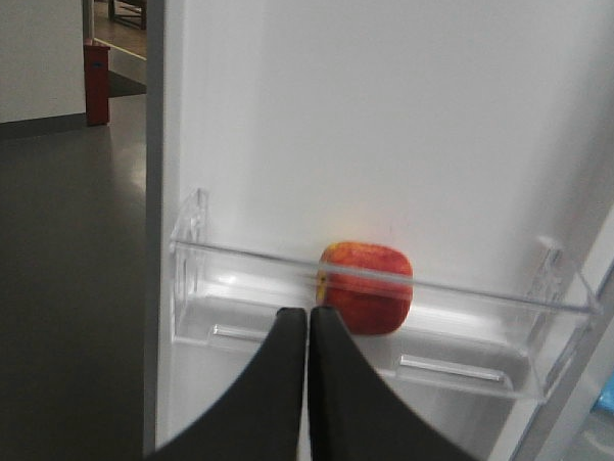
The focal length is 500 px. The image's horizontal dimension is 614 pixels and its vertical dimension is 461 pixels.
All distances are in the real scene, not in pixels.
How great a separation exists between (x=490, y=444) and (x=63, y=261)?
7.253 feet

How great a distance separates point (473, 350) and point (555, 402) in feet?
0.34

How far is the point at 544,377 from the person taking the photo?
37.0cm

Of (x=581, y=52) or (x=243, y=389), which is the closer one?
(x=243, y=389)

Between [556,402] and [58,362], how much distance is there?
1.72 m

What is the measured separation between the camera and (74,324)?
1923 millimetres

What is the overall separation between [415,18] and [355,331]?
0.22 meters

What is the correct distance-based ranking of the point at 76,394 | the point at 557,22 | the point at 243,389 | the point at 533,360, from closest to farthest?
1. the point at 243,389
2. the point at 557,22
3. the point at 533,360
4. the point at 76,394

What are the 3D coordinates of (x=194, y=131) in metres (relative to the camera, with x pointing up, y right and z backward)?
(0.067, -0.075, -0.337)

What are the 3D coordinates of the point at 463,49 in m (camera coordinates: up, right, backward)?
(0.115, 0.099, -0.318)

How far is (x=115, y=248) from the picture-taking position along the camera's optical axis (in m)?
2.39

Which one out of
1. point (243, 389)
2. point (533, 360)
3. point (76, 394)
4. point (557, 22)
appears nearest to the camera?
point (243, 389)

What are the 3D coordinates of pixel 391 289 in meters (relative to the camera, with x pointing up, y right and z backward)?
(-0.042, 0.061, -0.360)

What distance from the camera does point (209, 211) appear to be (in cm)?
36.9

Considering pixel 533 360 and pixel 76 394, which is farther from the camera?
pixel 76 394

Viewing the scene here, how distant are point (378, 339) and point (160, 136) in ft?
0.72

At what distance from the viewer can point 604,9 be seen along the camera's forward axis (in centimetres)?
30.5

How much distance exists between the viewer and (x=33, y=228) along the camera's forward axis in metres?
2.45

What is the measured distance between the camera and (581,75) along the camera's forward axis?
32.2 centimetres

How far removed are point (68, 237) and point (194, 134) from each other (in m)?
2.34

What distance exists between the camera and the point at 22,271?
7.077 feet

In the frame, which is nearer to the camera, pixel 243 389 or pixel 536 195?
pixel 243 389

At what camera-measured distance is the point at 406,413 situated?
77 millimetres
